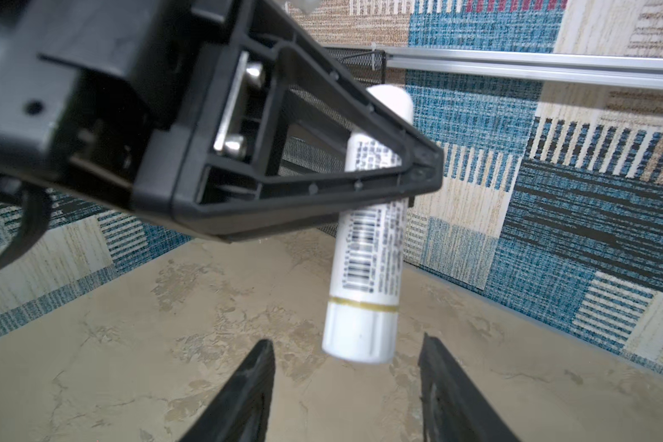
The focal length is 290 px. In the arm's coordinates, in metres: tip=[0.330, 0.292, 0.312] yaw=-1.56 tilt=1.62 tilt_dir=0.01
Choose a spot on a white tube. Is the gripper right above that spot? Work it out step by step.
White tube: at (368, 252)
Spot straight below the gripper: (345, 358)
Offset right in the picture: about 0.006 m
Offset up in the picture: about 0.012 m
Picture right, in the arm's axes = (cos(yaw), sin(yaw)) = (cos(-1.56), sin(-1.56)) = (0.011, -1.000)
Picture up, in the arm's axes = (-sin(yaw), cos(yaw)) = (1.000, 0.011)
Move = offset right * picture right + offset up * picture up = 0.006 * (0.011, -1.000) + 0.012 * (1.000, 0.011) = (0.012, -0.006) m
Target = tip + move = (0.330, 0.292) + (0.012, -0.006) = (0.342, 0.286) m
Length of the move = sqrt(0.012^2 + (-0.006)^2) = 0.013 m
Lined up (within 0.02 m)? 0.013 < 0.02, so yes
